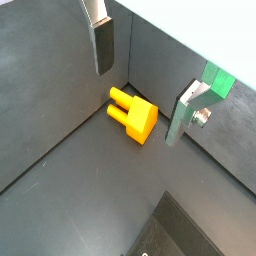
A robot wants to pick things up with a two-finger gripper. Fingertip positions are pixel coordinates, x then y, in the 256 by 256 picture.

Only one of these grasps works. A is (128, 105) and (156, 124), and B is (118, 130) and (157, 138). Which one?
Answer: A

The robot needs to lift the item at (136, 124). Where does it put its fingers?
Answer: [[123, 111], [159, 121]]

